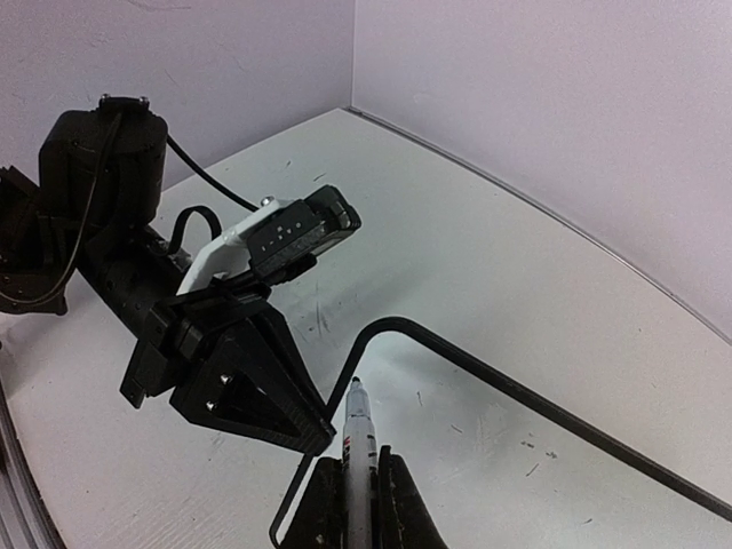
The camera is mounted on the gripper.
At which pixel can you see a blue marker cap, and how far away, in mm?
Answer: Not visible
